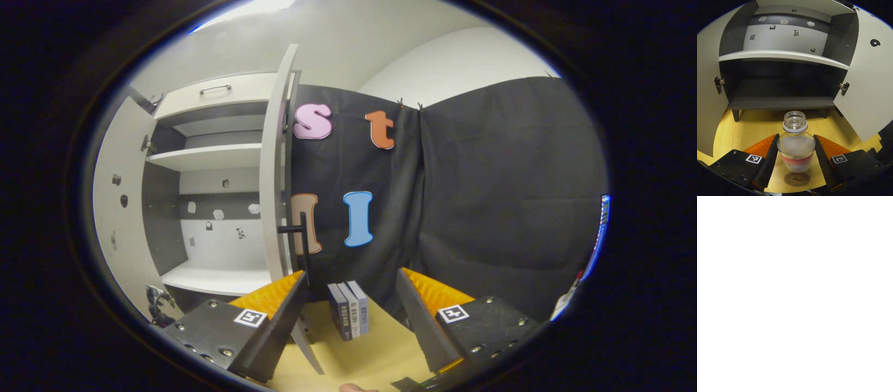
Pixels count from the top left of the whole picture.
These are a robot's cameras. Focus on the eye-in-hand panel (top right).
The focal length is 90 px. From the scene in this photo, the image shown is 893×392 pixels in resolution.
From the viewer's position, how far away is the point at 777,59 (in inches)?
17.14

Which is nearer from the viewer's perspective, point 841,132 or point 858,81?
point 858,81

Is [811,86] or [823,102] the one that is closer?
[823,102]

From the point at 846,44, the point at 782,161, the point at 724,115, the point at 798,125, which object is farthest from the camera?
the point at 724,115

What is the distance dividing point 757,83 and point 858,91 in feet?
1.420

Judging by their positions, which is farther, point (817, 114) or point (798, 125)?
point (817, 114)

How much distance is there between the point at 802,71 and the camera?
0.502 metres

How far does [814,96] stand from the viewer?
0.359m

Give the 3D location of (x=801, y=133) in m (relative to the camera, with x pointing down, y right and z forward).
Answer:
(0.049, 0.007, 0.097)

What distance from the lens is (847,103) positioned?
27.2 centimetres

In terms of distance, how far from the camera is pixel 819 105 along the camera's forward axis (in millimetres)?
317

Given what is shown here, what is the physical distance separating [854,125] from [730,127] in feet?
1.615

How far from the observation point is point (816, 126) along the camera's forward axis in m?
0.363

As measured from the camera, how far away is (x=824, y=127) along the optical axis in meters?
0.361

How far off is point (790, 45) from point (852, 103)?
0.474m

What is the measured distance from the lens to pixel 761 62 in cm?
42.5

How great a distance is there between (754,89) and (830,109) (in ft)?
1.355

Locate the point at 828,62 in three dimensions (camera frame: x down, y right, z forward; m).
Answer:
(-0.133, 0.110, 0.251)

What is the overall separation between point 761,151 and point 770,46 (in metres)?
0.545

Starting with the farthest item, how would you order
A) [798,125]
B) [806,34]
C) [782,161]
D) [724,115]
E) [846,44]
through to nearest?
1. [806,34]
2. [724,115]
3. [846,44]
4. [782,161]
5. [798,125]

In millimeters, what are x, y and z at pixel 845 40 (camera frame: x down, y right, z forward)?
(-308, 234, 267)

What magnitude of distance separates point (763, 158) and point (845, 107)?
12.12 inches

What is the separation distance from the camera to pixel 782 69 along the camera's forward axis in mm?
474
